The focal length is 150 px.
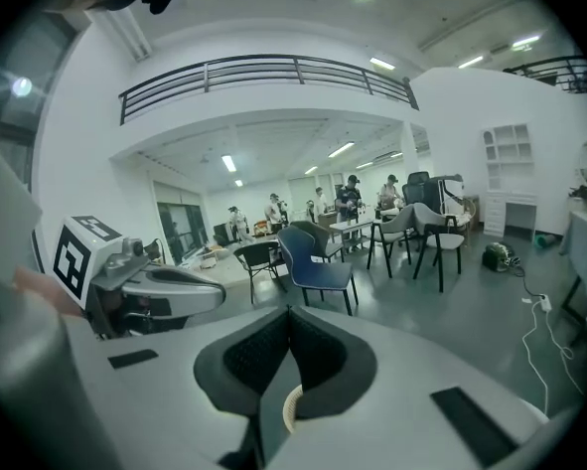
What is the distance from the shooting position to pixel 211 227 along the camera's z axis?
5202 millimetres

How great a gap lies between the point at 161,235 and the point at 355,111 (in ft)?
15.675

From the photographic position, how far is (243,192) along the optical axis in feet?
17.146

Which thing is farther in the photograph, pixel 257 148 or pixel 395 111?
pixel 257 148

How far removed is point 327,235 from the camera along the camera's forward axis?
1.539 meters

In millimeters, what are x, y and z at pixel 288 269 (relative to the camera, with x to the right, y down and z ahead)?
(-39, 278, 1174)

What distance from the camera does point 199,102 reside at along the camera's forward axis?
152.9cm

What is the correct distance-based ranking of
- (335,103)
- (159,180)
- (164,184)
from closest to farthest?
(335,103) → (159,180) → (164,184)

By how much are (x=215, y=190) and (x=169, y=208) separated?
6.104 feet

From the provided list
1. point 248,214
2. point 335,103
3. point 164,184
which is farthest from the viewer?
point 248,214

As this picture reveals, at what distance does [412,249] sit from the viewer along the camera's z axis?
86.35 inches

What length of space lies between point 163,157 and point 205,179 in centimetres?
227.9

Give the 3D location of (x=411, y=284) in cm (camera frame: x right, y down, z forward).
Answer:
(136.6, 57.9, 143.9)

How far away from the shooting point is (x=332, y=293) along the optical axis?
1690 mm

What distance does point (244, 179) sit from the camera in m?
5.045

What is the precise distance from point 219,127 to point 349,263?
124.29 inches

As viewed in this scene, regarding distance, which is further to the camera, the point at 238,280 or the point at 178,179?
the point at 178,179

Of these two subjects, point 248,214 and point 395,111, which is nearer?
point 395,111

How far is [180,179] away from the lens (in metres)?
3.838

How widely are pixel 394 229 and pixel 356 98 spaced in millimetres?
2601

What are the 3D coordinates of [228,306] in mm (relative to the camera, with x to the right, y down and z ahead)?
(-856, 964, 1800)

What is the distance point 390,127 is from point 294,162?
3.327 metres

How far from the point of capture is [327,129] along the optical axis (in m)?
3.029
